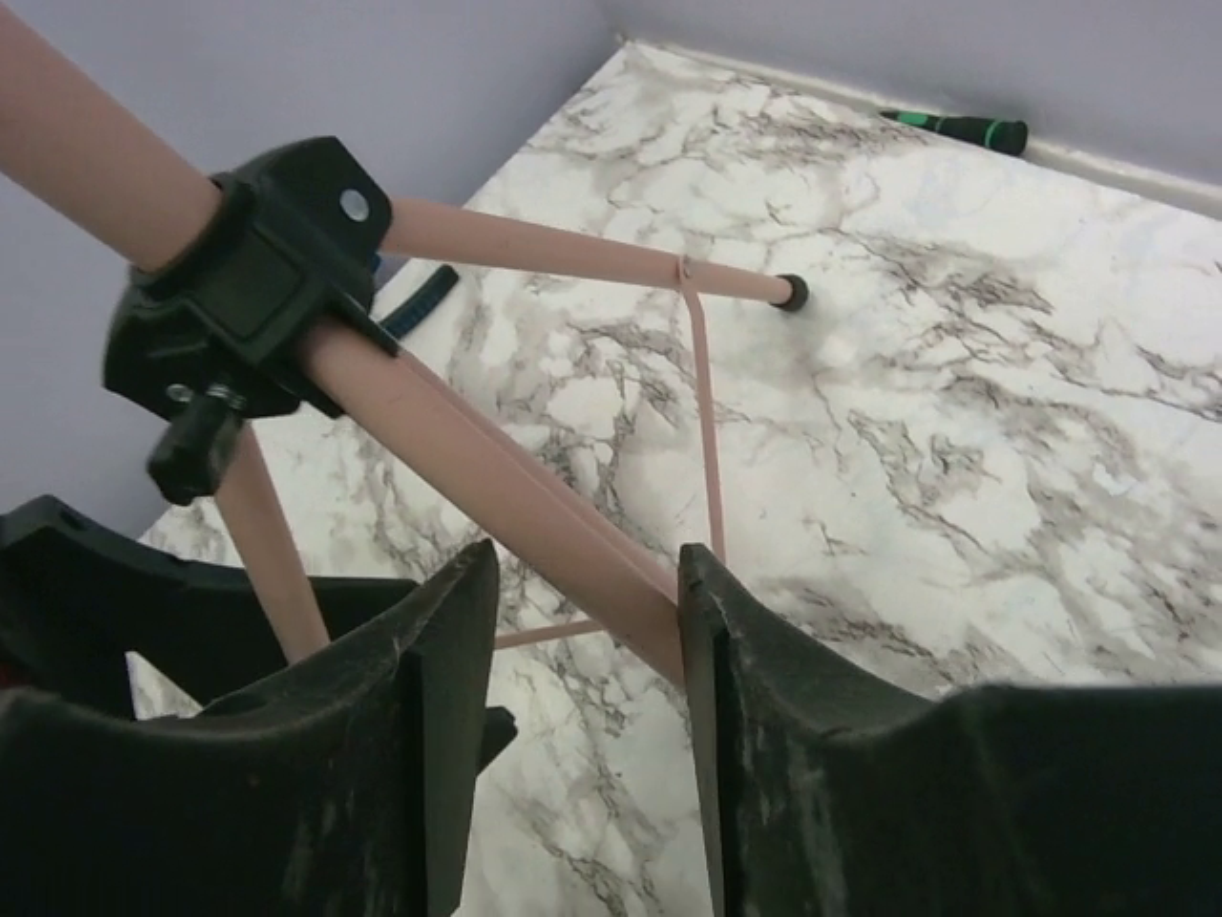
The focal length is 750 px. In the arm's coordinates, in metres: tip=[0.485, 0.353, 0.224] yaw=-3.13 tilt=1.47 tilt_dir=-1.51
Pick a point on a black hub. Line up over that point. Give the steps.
Black hub: pixel (258, 287)
Spot straight below the gripper: (609, 580)
Error right in the image ≈ -0.045 m
Error up in the image ≈ 0.047 m
Image right, in the arm's axes = (cos(yaw), sin(yaw)) = (cos(-3.13), sin(-3.13)) = (-1.000, -0.012)
Image up, in the arm's axes = (-sin(yaw), cos(yaw)) = (0.012, -1.000)
Move = error right × image right + error up × image up = -0.045 × (-1.000, -0.012) + 0.047 × (0.012, -1.000) = (0.046, -0.046) m
New position = tip + move = (0.485, 0.353) + (0.046, -0.046) = (0.531, 0.307) m
Distance to move = √(0.046² + (-0.046)²) = 0.065 m
Lined up to begin with (within 0.02 m)? 0.065 ≥ 0.02, so no
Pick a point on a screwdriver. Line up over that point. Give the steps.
Screwdriver: pixel (955, 128)
Spot straight below the gripper: (609, 580)
Error right in the image ≈ 0.130 m
Error up in the image ≈ 0.320 m
Image right, in the arm's axes = (cos(yaw), sin(yaw)) = (cos(-3.13), sin(-3.13)) = (-1.000, -0.012)
Image up, in the arm's axes = (-sin(yaw), cos(yaw)) = (0.012, -1.000)
Move = error right × image right + error up × image up = 0.130 × (-1.000, -0.012) + 0.320 × (0.012, -1.000) = (-0.126, -0.322) m
New position = tip + move = (0.485, 0.353) + (-0.126, -0.322) = (0.359, 0.031) m
Distance to move = √((-0.126)² + (-0.322)²) = 0.346 m
Lined up to begin with (within 0.02 m)? 0.346 ≥ 0.02, so no
